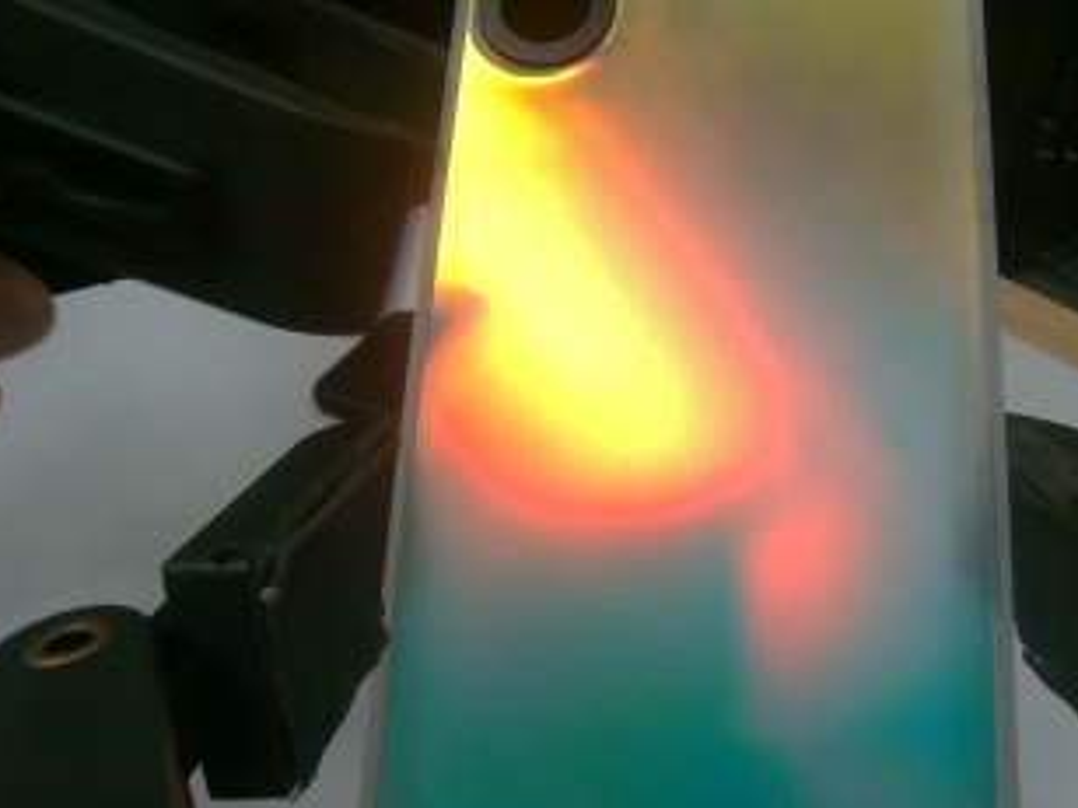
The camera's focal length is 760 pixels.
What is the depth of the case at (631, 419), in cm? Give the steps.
Physical span ≈ 6.2 cm
Opposite edges: (407, 419), (1002, 419)
Span in pixels = 1002 - 407 = 595 px
Distance from the camera = focal length × physical span / span in pixels = 760 × 6.2 / 595 = 7.9 cm
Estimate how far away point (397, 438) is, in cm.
8.1
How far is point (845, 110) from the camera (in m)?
0.09
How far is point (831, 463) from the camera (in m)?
0.08
